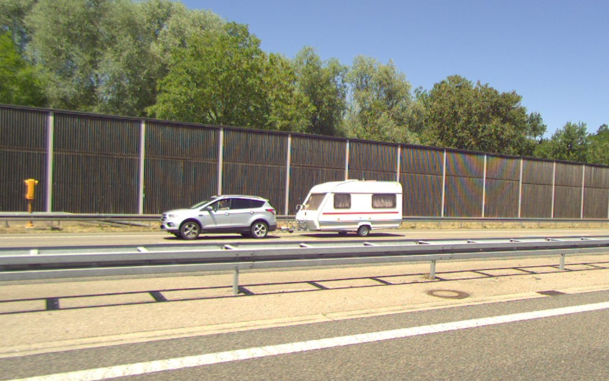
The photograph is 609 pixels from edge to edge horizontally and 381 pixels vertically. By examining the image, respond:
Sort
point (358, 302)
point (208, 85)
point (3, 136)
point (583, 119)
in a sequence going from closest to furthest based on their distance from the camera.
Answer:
point (358, 302)
point (3, 136)
point (208, 85)
point (583, 119)

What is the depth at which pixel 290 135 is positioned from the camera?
2988 cm

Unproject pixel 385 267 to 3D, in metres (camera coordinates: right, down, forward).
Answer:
(1.70, 1.54, 10.22)

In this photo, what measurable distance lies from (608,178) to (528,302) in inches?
1727

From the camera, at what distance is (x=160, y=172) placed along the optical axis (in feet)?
88.1

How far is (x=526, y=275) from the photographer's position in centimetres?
958

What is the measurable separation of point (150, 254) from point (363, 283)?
346 centimetres

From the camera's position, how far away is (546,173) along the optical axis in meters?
39.5

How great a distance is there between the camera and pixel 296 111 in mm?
35696

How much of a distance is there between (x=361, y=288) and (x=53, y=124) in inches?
845

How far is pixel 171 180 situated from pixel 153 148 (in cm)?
179

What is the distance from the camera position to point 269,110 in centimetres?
3073

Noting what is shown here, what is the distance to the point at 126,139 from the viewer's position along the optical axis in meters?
26.2

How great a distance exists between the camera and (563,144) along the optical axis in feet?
139

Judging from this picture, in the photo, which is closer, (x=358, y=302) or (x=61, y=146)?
(x=358, y=302)

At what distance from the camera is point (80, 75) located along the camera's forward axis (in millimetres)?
38020

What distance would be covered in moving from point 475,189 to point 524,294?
29.9m

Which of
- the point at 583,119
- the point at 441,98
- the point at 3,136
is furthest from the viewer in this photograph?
the point at 583,119

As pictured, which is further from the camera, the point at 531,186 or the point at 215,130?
the point at 531,186

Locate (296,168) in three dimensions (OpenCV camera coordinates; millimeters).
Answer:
(-433, -1286, 30095)

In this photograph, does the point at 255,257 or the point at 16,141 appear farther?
the point at 16,141

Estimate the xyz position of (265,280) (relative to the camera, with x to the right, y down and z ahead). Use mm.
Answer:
(-652, 1474, 8530)

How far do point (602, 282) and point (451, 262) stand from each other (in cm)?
314
